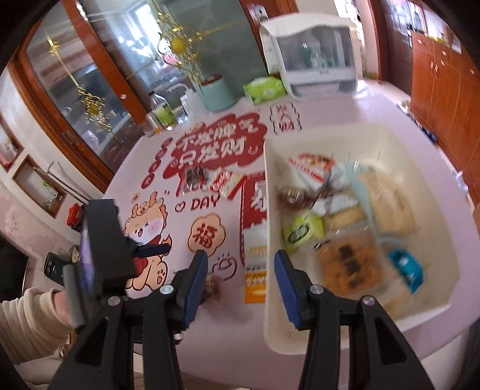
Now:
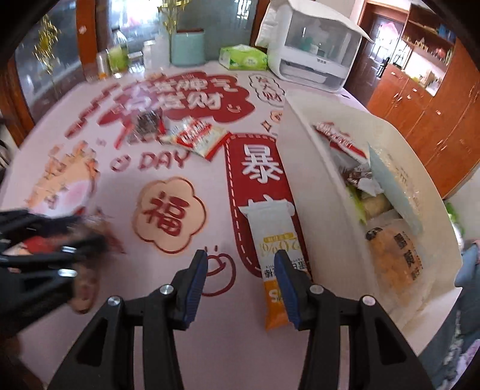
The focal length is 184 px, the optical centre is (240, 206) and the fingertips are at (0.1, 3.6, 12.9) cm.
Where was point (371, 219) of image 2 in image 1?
[337, 231]
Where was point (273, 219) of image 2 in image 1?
[257, 237]
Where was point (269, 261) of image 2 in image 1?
[250, 262]
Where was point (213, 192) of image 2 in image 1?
[231, 220]
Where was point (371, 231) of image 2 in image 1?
[319, 244]
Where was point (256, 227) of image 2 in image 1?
[246, 242]
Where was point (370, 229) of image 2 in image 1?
[320, 242]
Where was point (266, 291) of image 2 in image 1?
[245, 279]
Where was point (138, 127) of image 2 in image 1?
[187, 180]
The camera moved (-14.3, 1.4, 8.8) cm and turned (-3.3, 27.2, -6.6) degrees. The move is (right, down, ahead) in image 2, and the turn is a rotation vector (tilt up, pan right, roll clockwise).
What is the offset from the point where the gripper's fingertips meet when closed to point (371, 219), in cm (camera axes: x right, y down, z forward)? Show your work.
Same point in image 1: (337, 231)
Lens distortion: too large to triangulate
Depth by eye ≈ 17.5 cm
Right of the camera ≈ 15.3 cm
Down from the camera ≈ 1.5 cm
Offset = (right, down, depth) - fingertips = (15.3, 1.5, 17.5) - (0.1, 3.6, 12.9) = (15.2, -2.1, 4.6) cm
Would the fingertips close on that exact spot? no
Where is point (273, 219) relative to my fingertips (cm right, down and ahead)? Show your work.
Same point in image 1: (257, 237)
Lens distortion: small
Corrected for the turn = (257, 237) rotated by (3.3, -27.2, 6.6) degrees = (163, 224)
Shift in x = 163 - 273 = -110 px
Pixels from centre = 163 - 240 = -77 px
Depth = (focal length · move right - pixels from centre · move ahead) / shift = (184 · (-14.3) - (-77) · 8.8) / (-110) = (-2631.2 - (-677.6)) / (-110) = -1953.6 / (-110) = 17.8 cm
Right of the camera = (x - centre x) · depth / focal length = (273 - 240) · 17.8 / 184 = 3.2 cm
Down from the camera = (y - centre y) · depth / focal length = (219 - 206) · 17.8 / 184 = 1.3 cm
Offset = (right, down, depth) - fingertips = (3.2, 1.3, 17.8) - (0.1, 3.6, 12.9) = (3.1, -2.3, 4.9) cm
Would the fingertips close on that exact spot? no
